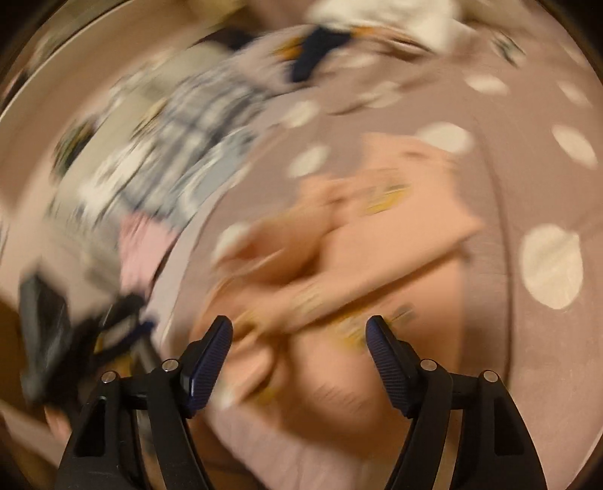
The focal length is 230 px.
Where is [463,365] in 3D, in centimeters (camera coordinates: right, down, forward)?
(8.8, 5.7, 9.3)

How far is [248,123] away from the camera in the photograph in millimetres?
602

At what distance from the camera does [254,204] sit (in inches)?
12.03

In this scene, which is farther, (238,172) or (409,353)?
(238,172)

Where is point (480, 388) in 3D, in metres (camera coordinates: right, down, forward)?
(0.063, 0.046, 0.053)

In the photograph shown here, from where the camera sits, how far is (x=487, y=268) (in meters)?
0.109

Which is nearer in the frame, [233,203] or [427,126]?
[427,126]

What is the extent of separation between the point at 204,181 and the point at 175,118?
0.910 ft

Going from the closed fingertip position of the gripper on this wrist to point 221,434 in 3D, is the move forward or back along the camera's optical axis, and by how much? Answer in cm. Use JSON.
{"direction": "forward", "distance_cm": 2.6}

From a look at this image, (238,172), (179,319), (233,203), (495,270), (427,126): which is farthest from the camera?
(238,172)

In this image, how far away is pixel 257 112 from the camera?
62.9 cm

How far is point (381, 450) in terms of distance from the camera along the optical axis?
0.291 feet

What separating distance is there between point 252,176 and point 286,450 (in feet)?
1.196

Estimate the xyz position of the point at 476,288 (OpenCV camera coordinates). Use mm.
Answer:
(105, 18, 108)

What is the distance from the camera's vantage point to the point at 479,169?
0.141 m

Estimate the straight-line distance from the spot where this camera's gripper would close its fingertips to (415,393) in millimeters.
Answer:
78

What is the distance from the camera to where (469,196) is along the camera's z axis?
0.137 meters

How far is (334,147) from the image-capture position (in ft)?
0.902

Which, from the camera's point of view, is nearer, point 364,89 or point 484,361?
point 484,361

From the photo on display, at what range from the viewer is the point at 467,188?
0.140 m

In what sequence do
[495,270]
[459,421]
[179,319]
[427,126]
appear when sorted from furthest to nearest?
[179,319] > [427,126] > [495,270] > [459,421]

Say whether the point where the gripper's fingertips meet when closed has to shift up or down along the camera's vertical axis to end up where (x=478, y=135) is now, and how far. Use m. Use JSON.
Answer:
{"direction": "up", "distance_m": 0.163}

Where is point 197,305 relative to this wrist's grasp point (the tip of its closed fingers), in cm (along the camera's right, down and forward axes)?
(-12.7, 2.0, 13.0)

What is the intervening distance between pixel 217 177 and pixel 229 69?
516 mm

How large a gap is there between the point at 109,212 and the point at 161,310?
0.408 m

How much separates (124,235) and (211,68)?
728 millimetres

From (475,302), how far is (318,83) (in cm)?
47.8
